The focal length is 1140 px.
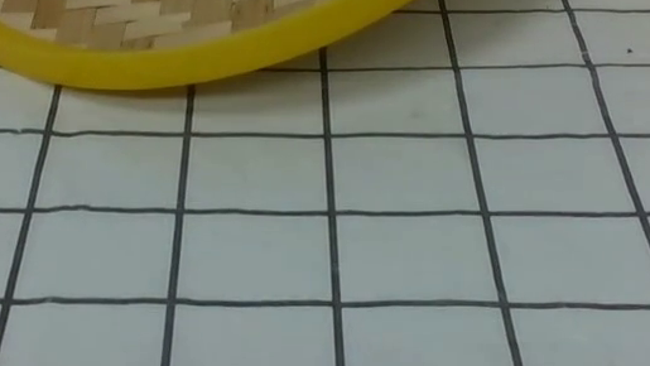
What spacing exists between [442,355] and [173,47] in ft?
0.478

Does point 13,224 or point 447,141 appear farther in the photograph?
point 447,141

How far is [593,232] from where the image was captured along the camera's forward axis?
0.348 meters

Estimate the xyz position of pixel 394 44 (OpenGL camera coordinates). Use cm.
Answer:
(2.5, 5.0, -42.1)

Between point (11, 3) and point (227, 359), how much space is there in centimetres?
17.7

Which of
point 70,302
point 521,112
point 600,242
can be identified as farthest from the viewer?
point 521,112

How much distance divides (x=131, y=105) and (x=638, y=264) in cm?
16.9

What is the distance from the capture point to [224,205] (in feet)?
1.133

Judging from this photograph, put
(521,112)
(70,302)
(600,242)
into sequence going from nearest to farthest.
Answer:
(70,302)
(600,242)
(521,112)

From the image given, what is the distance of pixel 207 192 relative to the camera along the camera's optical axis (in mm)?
349

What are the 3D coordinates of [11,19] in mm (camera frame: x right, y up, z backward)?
(-110, 58, -398)

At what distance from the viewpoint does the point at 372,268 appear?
329 mm

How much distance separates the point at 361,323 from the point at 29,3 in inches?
7.15

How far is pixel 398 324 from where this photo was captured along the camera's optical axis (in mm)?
312

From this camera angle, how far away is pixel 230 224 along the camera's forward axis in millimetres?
339

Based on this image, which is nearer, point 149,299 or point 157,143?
point 149,299

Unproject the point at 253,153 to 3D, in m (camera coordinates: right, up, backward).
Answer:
(-0.023, 0.010, -0.366)

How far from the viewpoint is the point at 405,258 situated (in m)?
0.334

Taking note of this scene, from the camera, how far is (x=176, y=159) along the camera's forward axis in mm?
361

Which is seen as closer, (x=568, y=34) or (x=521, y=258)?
(x=521, y=258)

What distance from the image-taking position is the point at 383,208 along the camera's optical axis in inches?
13.78

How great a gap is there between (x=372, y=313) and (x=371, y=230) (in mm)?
35

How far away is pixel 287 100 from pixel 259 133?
21mm
